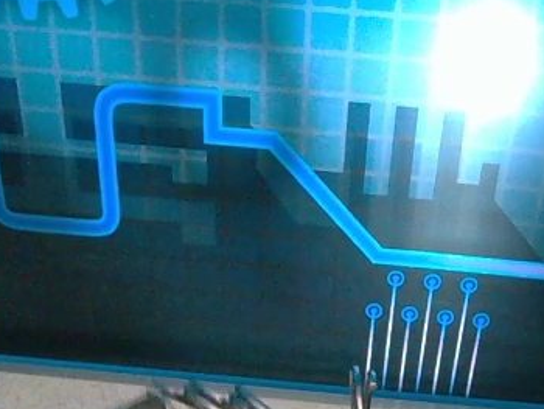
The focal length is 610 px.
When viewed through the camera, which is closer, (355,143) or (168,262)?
(355,143)

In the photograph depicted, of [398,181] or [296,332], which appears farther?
[296,332]

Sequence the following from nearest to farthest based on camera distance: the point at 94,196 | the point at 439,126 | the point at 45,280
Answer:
the point at 439,126 → the point at 94,196 → the point at 45,280

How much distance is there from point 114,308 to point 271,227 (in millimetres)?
197

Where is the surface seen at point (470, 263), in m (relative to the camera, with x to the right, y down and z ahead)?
(0.193, 0.057, 0.573)

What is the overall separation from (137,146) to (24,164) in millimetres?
116

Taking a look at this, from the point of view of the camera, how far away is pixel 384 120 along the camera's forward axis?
0.543 metres

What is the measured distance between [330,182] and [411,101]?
105mm

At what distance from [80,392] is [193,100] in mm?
311

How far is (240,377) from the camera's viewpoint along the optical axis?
66.1 cm

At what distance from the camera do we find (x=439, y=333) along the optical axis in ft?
1.982

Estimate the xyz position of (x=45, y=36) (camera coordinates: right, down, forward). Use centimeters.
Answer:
(-19.6, -14.6, 57.7)

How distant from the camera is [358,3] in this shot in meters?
0.516

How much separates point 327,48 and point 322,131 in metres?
0.072

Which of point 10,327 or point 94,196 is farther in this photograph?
point 10,327

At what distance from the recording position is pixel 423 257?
1.904 ft

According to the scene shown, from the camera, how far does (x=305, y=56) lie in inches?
21.21

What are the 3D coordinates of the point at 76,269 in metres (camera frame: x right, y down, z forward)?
(-0.199, 0.069, 0.654)

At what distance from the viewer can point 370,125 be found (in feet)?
1.797

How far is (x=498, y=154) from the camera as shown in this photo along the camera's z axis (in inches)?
20.99

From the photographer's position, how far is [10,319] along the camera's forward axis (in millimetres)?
689

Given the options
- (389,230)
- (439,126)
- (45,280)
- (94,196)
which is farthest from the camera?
(45,280)

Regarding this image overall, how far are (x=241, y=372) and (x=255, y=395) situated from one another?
0.045 metres
